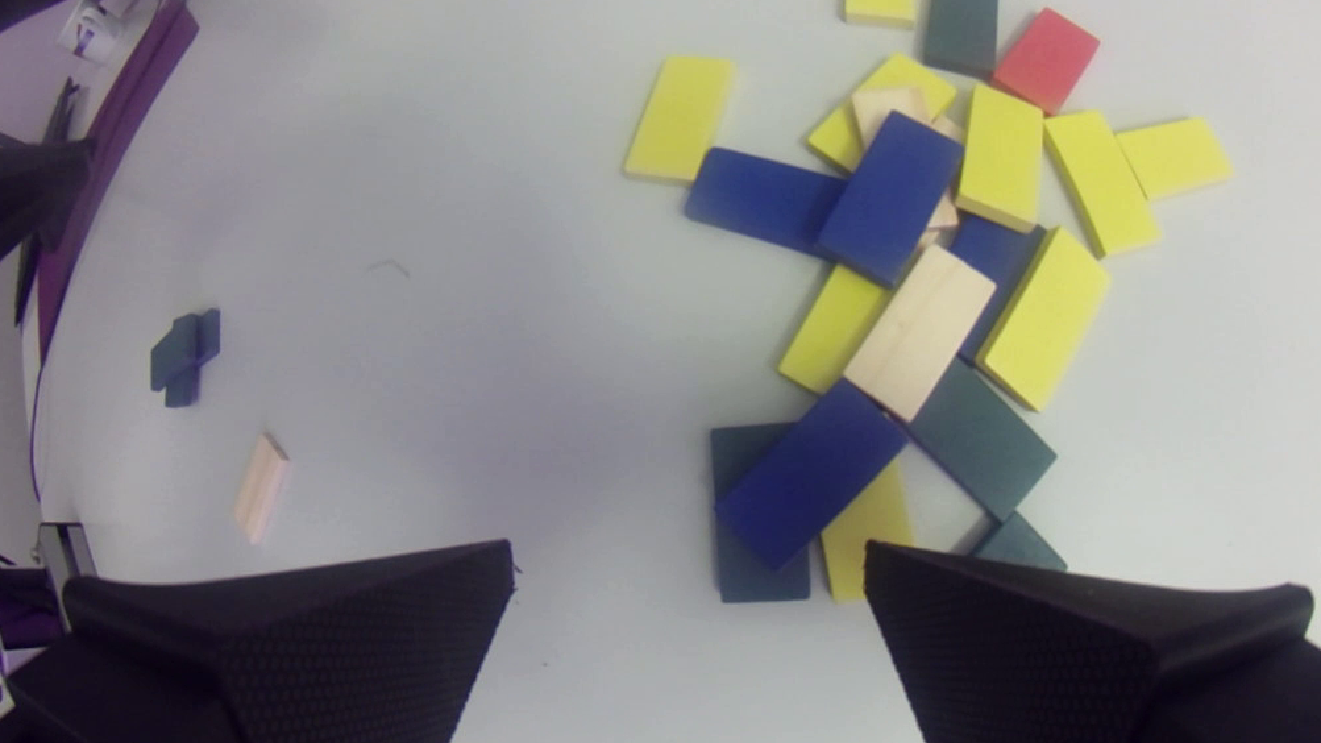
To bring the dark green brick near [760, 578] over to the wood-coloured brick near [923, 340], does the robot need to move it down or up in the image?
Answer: up
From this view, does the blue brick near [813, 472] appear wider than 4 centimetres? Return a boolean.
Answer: False
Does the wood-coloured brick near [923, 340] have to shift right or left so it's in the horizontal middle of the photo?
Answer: left
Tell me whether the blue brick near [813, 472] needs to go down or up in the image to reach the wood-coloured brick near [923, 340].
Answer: up
